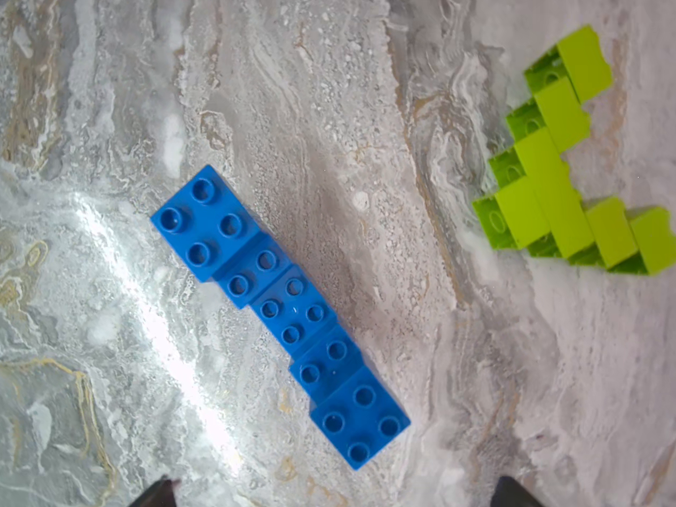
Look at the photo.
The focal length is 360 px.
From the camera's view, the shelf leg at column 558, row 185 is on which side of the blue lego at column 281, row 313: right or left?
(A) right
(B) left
(A)
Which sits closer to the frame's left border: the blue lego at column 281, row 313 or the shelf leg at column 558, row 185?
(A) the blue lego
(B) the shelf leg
(A)
